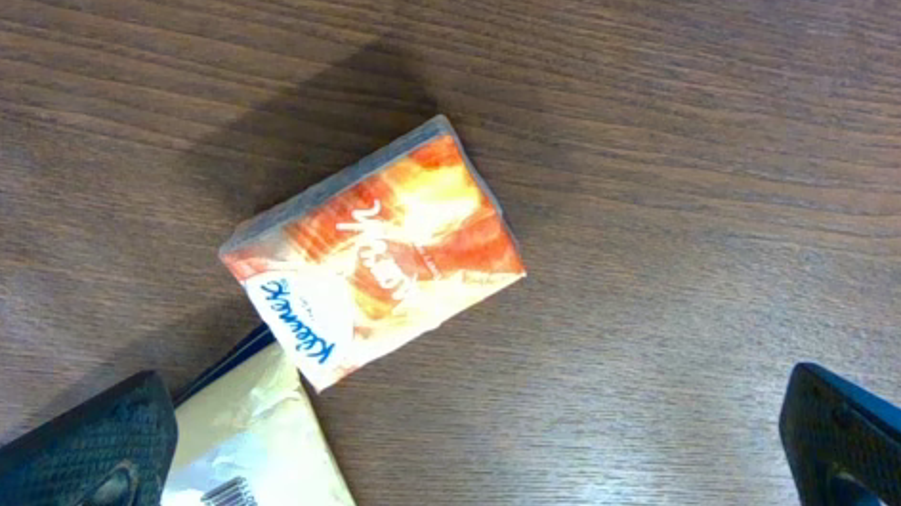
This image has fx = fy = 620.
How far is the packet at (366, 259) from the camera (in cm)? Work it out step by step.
Real size ≈ 7.3 cm
Edge pixels: (262, 317), (489, 191)
Apparent size = sqrt((489 - 262)^2 + (317 - 191)^2) = 260 px
Distance from the camera = focal length * real size / apparent size = 620 * 7.3 / 260 = 17.4 cm
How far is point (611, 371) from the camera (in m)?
0.225
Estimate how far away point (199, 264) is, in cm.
19.9
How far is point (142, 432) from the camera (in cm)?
8.6
